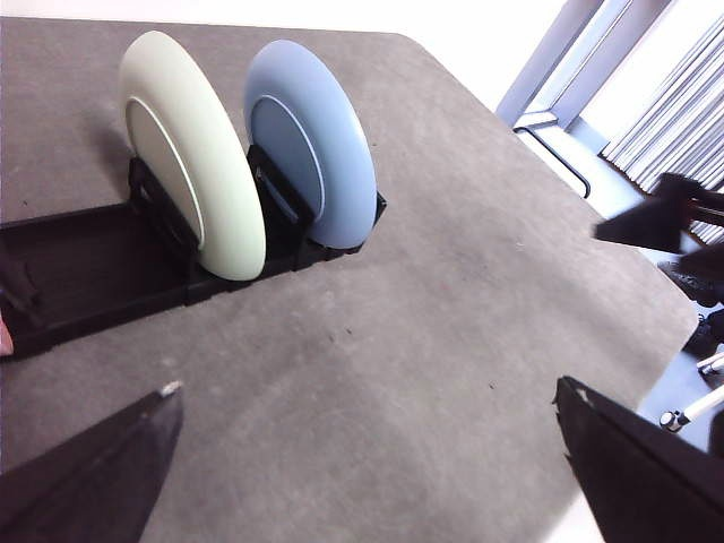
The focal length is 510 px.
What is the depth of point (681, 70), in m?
2.928
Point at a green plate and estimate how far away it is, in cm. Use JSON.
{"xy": [194, 153], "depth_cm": 33.2}
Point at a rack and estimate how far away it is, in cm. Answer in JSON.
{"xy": [79, 266], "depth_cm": 42.8}
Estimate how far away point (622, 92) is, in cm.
317.6
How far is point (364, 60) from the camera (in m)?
0.930
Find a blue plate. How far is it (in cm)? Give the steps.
Location: (311, 140)
Edge pixels: (259, 52), (368, 236)
Span in the image = √((368 - 259)² + (236 - 52)²) = 214 px
True span ≈ 18.4 cm
Depth = focal length × true span / span in the image = 510 × 18.4 / 214 = 43.9 cm
